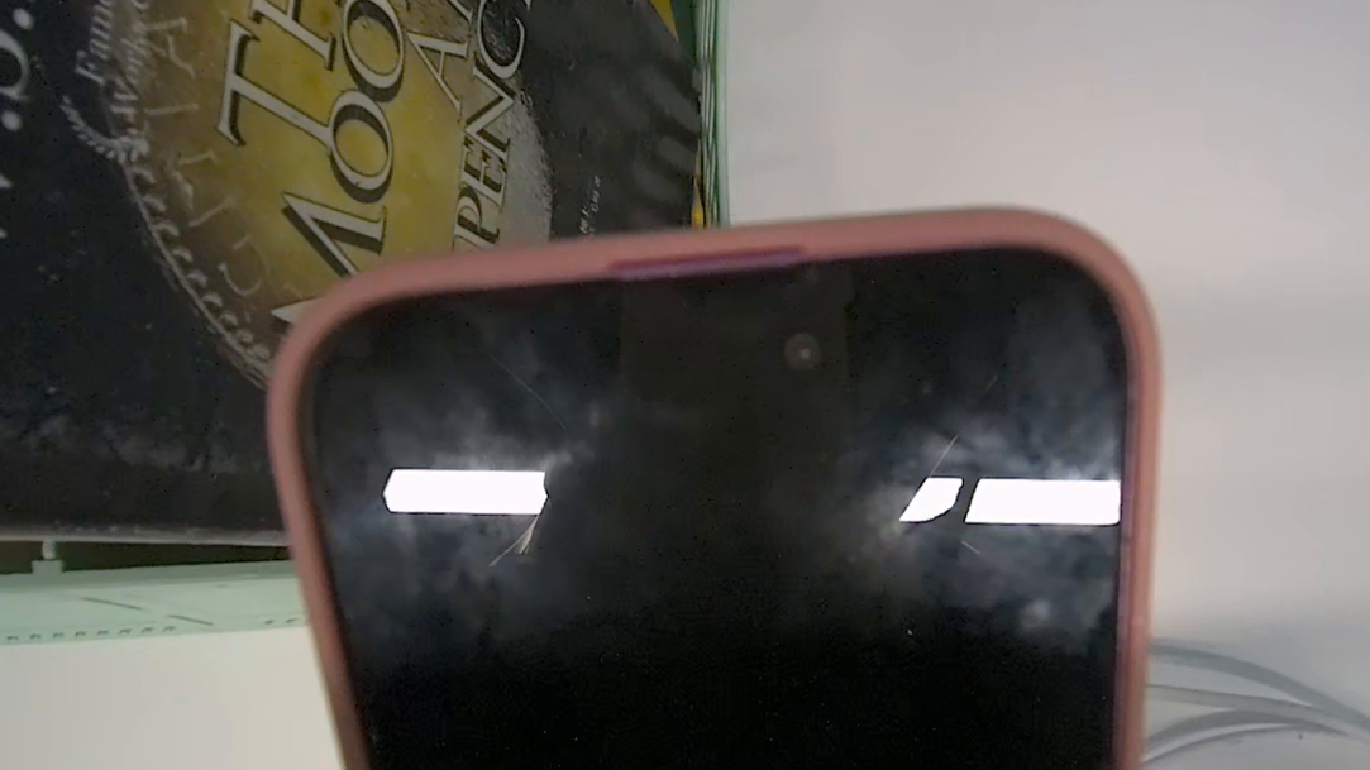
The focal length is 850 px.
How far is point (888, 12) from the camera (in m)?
0.355
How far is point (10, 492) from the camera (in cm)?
10.7
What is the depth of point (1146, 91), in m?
0.361
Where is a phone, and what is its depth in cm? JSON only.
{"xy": [717, 521], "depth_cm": 6.9}
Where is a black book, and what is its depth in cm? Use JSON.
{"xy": [153, 9], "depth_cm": 11.8}
